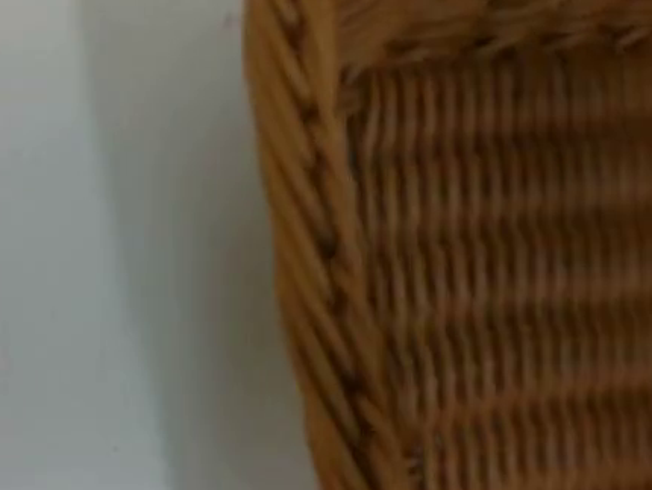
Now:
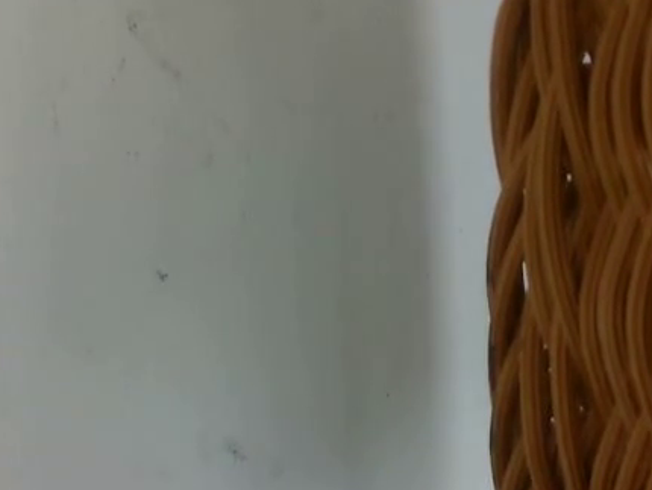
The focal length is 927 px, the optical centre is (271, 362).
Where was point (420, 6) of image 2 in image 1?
out of view
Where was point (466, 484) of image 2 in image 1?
out of view
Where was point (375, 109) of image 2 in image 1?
out of view
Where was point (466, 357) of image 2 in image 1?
out of view
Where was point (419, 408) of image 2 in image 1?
out of view
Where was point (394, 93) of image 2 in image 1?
out of view
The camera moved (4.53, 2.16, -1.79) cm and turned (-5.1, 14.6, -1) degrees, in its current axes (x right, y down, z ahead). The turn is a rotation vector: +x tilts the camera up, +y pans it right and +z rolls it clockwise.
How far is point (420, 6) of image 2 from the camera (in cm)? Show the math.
Same point in image 1: out of view, so can't triangulate
Estimated depth ≈ 32.6 cm
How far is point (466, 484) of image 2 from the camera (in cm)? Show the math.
Same point in image 1: out of view, so can't triangulate
Estimated depth ≈ 34.6 cm
